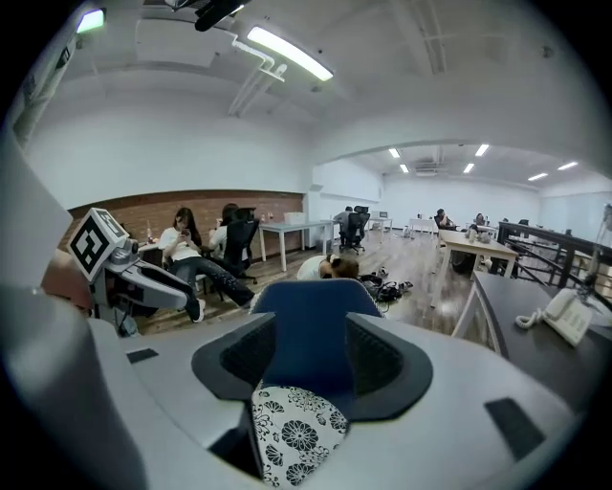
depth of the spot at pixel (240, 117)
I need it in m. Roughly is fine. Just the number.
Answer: 1.9
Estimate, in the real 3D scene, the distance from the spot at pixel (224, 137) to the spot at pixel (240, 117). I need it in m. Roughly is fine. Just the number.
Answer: 0.5
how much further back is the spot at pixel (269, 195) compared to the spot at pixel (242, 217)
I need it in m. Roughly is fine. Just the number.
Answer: 1.3
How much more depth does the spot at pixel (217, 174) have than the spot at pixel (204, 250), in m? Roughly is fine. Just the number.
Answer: 0.5
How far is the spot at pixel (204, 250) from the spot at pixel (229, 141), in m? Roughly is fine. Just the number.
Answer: 1.9
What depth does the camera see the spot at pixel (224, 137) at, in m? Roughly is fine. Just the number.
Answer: 1.9
